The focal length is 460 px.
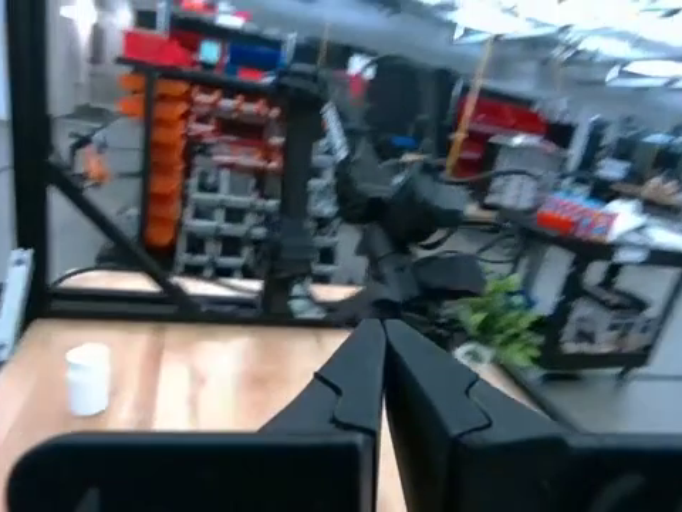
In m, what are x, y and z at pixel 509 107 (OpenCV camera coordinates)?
(1.708, -1.508, 4.680)

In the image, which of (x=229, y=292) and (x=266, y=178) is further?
(x=266, y=178)

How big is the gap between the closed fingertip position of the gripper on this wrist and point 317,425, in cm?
5.2

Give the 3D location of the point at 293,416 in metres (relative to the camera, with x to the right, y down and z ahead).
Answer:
(-0.006, 0.022, 0.062)

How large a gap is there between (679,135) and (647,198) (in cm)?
66.9

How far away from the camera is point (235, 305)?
0.784m

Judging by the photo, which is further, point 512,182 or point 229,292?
point 512,182

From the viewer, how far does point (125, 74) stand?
228.3 centimetres

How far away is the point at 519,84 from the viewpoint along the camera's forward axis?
15.434ft

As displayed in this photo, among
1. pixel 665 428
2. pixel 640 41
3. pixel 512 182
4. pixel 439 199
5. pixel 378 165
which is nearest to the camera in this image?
pixel 439 199

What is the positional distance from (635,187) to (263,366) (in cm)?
533.9

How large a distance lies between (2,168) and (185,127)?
272.3 cm

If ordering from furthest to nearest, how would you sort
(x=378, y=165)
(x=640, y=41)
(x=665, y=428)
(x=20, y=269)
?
(x=640, y=41)
(x=665, y=428)
(x=20, y=269)
(x=378, y=165)

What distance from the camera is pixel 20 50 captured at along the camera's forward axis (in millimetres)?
536

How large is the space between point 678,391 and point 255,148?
2.595 meters

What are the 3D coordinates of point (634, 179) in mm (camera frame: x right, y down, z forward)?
(3067, -796, 4818)

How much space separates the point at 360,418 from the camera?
61 mm

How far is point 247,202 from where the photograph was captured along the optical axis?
2.181 m

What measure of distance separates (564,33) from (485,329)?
190.91 inches

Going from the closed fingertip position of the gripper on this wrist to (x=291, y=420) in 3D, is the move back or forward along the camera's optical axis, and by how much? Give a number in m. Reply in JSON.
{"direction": "back", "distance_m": 0.049}

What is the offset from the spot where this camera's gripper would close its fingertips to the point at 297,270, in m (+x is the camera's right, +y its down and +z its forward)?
(-0.080, 0.005, 0.642)

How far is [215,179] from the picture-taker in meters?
2.170

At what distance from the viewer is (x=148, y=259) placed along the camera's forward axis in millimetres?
689

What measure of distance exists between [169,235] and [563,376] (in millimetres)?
2215

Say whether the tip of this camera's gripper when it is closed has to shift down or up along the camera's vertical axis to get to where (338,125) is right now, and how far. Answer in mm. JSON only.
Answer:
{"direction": "up", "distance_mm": 181}

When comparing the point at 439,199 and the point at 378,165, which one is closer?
the point at 439,199

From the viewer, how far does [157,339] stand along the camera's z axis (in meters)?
0.669
